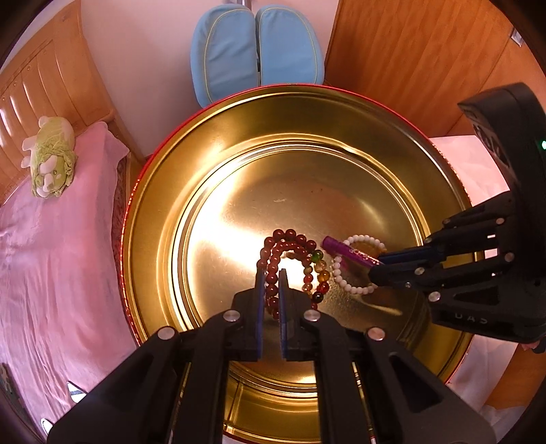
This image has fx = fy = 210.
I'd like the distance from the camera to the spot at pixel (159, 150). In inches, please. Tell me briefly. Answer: Roughly 4.8 inches from the viewpoint.
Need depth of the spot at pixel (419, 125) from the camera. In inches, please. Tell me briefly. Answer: Roughly 22.4 inches.
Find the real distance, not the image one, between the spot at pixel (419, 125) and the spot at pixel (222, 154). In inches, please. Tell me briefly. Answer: Around 30.1 inches.
